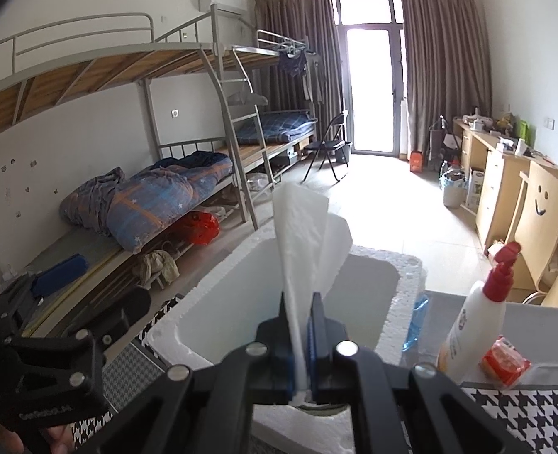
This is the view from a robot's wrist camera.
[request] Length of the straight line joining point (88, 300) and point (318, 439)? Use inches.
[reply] It comes to 73.2 inches.
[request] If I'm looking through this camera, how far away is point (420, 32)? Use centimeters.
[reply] Estimated at 218.2 centimeters.
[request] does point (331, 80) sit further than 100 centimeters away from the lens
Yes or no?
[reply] Yes
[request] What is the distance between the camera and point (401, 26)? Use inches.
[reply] It's 93.1 inches away.
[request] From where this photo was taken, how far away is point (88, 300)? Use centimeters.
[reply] That's 133.1 centimeters.
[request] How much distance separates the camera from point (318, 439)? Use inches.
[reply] I'd say 3.7 inches.
